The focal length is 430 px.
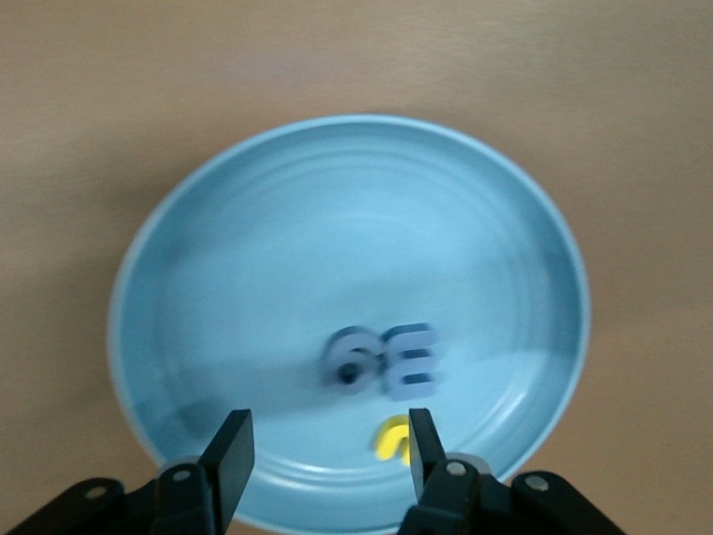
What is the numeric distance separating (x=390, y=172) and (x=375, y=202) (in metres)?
0.014

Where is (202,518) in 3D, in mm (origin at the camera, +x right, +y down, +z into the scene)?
(-33, 52, 89)

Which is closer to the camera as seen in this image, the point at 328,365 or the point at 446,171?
the point at 446,171

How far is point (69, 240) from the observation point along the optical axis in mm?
176

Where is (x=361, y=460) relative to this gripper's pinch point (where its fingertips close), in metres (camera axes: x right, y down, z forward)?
(0.012, 0.039, 0.058)

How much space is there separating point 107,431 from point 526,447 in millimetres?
202

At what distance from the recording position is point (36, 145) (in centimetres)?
16.4

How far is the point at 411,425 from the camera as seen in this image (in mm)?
145

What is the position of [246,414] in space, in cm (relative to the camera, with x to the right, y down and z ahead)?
(-3.9, 5.1, 15.1)

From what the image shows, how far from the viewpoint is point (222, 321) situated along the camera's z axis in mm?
191

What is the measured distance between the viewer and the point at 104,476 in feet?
0.703

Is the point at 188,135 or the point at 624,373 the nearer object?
the point at 188,135

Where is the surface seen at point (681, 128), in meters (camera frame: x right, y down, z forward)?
(0.143, -0.062, 0.189)

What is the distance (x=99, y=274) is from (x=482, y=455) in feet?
0.654

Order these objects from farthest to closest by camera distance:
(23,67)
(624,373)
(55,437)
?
1. (624,373)
2. (55,437)
3. (23,67)

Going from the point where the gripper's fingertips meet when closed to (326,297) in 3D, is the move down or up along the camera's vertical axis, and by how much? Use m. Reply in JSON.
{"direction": "up", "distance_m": 0.047}

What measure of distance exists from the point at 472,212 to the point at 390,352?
7.3 centimetres

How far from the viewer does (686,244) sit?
8.18 inches

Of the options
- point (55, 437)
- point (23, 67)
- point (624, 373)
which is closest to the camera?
point (23, 67)

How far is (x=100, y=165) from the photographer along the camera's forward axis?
0.169 m

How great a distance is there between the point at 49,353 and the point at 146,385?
0.052 meters

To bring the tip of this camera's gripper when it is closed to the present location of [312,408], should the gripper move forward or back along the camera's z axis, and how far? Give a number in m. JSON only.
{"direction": "forward", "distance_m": 0.047}

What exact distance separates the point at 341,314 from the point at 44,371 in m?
0.137

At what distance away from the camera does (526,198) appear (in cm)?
17.0

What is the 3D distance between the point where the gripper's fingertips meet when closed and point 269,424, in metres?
0.059

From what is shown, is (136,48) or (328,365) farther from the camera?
(328,365)

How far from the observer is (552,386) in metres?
0.202
